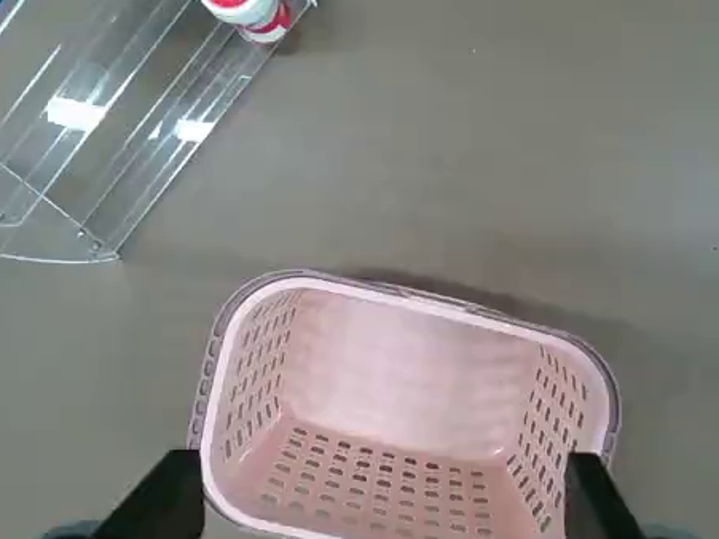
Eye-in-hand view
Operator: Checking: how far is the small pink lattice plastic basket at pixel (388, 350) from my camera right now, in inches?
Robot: approx. 23.9 inches
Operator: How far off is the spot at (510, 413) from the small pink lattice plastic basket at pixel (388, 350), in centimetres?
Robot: approx. 13.6 centimetres
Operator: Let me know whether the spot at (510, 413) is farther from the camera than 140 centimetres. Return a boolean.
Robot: false
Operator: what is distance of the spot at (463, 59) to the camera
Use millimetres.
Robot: approx. 579 millimetres
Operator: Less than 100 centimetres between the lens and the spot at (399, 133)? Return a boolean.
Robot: true
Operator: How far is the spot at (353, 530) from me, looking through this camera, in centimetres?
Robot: approx. 46.1 centimetres
